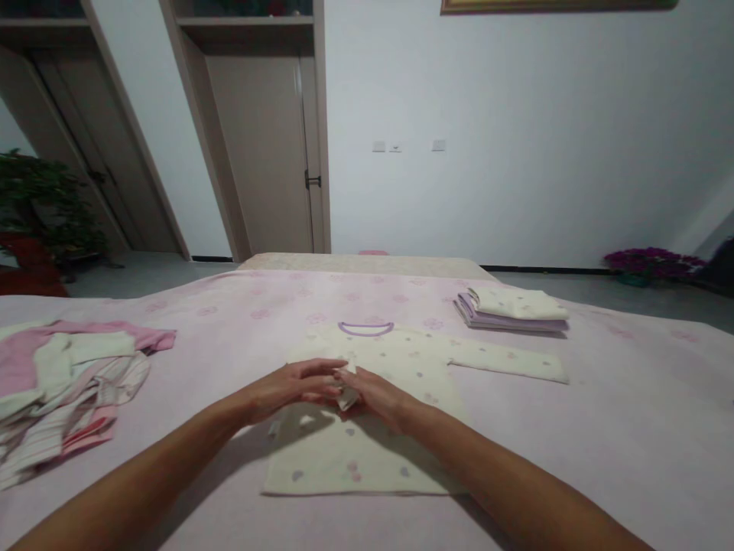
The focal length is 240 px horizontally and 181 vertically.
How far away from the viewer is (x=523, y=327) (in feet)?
1.892

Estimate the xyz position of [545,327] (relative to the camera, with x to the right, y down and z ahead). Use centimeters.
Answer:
(41.0, 15.8, 57.6)

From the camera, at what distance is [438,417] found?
27.5cm

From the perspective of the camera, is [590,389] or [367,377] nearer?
[367,377]

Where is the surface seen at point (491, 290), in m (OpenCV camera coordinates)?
(0.330, 0.053, 0.656)

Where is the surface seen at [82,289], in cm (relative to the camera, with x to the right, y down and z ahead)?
(-186.5, 11.8, 147.1)

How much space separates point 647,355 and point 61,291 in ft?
8.981

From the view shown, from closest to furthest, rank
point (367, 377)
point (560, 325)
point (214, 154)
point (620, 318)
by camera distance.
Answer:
point (367, 377)
point (560, 325)
point (620, 318)
point (214, 154)

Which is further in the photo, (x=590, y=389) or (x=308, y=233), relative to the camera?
(x=308, y=233)

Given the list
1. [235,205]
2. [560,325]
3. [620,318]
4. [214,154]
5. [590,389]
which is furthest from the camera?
[235,205]

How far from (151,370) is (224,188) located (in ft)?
6.211

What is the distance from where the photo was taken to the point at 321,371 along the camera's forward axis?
1.153 feet

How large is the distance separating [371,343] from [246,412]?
0.293 m

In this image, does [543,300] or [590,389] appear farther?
[543,300]

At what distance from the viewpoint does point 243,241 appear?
2.091 m

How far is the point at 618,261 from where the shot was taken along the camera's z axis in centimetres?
212.3

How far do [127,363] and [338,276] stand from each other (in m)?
0.599

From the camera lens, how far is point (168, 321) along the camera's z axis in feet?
1.877

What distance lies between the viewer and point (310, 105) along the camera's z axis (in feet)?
5.178

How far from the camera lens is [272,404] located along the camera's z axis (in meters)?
0.283

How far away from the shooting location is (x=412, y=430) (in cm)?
27.9

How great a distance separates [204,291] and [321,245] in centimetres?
153.1

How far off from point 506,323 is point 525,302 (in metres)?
0.088
